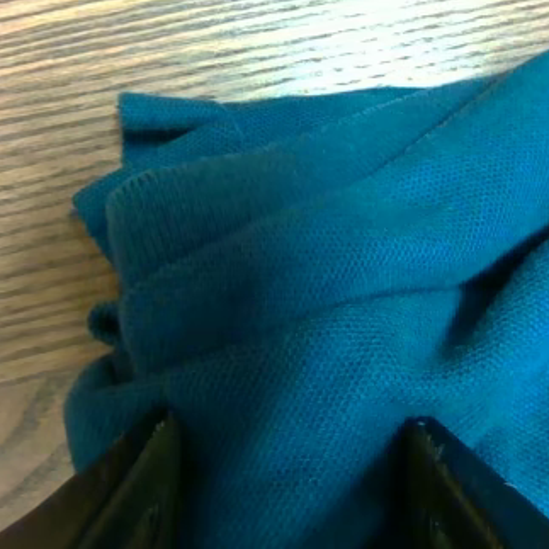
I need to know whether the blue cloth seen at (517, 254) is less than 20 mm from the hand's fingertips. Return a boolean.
false

